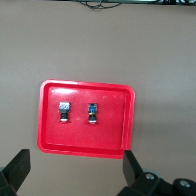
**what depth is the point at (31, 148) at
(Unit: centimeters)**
roughly 57.8 cm

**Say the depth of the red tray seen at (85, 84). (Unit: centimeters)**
roughly 55.6 cm

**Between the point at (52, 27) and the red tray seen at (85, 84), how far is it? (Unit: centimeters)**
roughly 24.3 cm

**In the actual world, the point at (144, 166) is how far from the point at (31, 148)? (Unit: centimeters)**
roughly 43.4 cm

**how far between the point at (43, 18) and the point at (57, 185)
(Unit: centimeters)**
roughly 62.7 cm

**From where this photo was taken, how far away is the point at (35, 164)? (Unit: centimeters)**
roughly 58.1 cm

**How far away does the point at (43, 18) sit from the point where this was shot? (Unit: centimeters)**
roughly 56.3 cm

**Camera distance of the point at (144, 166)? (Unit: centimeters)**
roughly 60.9 cm

